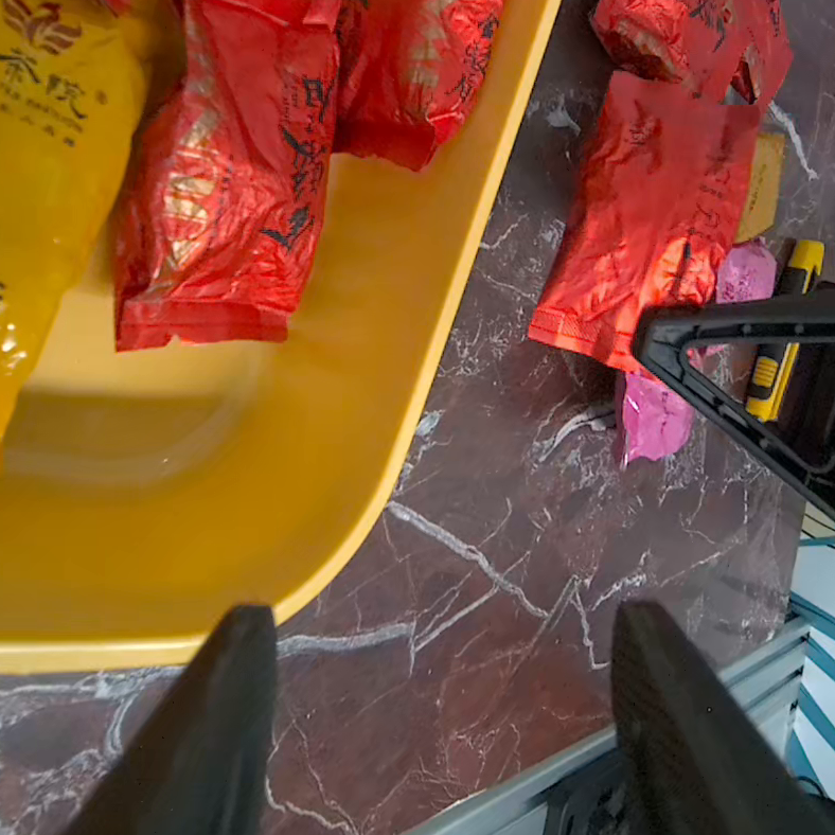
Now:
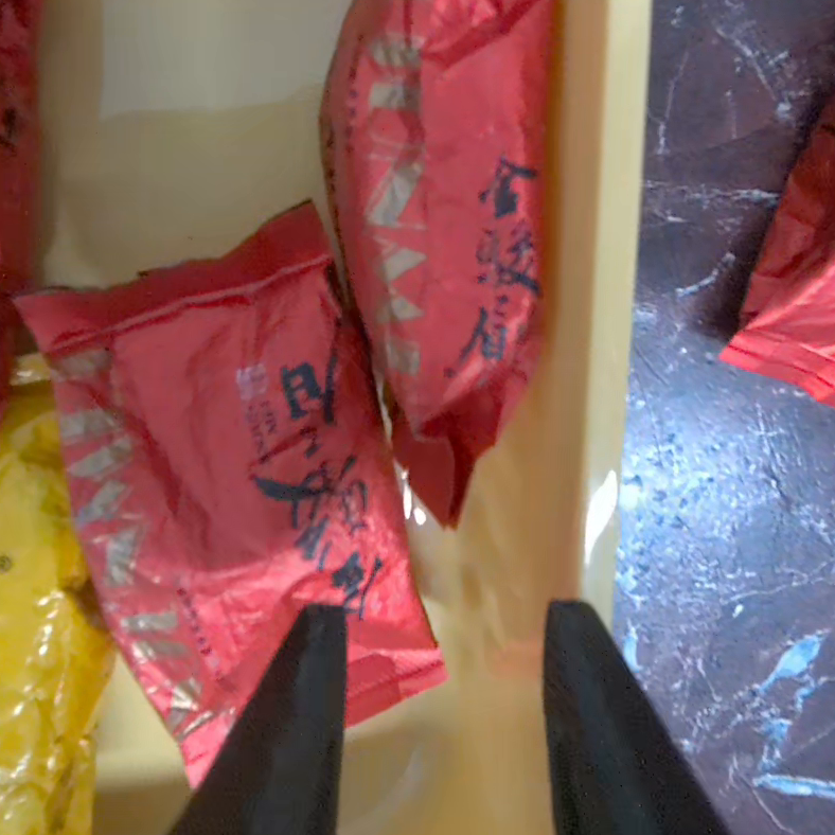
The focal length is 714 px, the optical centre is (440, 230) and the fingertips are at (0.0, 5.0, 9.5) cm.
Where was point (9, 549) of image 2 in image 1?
[106, 90]
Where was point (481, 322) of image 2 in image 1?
[461, 81]
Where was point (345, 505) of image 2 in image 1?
[315, 173]
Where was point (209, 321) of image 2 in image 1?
[268, 24]
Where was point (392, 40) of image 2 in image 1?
out of view
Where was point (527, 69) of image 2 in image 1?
out of view
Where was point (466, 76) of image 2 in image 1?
out of view
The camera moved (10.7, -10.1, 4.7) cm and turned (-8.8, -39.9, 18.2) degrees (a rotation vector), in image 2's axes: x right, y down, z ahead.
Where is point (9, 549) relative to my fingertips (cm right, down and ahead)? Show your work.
In image 1: (106, 90)
Lens distortion: small
With the camera's turn undone = (106, 90) rotated by (8.8, 39.9, -18.2) degrees = (576, 15)
Shift in x = 576 - 9 = 567 px
Pixels from centre = 576 - 440 = 136 px
Depth = (focal length * move right - pixels from centre * move ahead) / shift = (714 * 10.7 - 136 * 4.7) / 567 = (7639.8 - 639.2) / 567 = 7000.6 / 567 = 12.3 cm
Right of the camera: about -7.5 cm
Down from the camera: about 5.2 cm
From the fingertips = (right, down, depth) - fingertips = (-7.5, 5.2, 12.3) - (0.0, 5.0, 9.5) = (-7.5, 0.2, 2.8) cm
Between the fingers? no
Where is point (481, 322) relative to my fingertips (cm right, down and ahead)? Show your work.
In image 1: (461, 81)
Lens distortion: small
With the camera's turn undone = (461, 81) rotated by (8.8, 39.9, -18.2) degrees = (982, -206)
Shift in y = -206 - 322 = -528 px
Pixels from centre = -206 - 230 = -436 px
Depth = (focal length * move down - pixels from centre * move ahead) / shift = (714 * (-10.1) - (-436) * 4.7) / (-528) = (-7211.4 - (-2049.2)) / (-528) = -5162.2 / (-528) = 9.8 cm
Right of the camera = (x - centre x) * depth / focal length = (481 - 440) * 9.8 / 714 = 0.6 cm
Down from the camera = (y - centre y) * depth / focal length = (322 - 230) * 9.8 / 714 = 1.3 cm
From the fingertips = (right, down, depth) - fingertips = (0.6, 1.3, 9.8) - (0.0, 5.0, 9.5) = (0.6, -3.7, 0.3) cm
Between the fingers? no
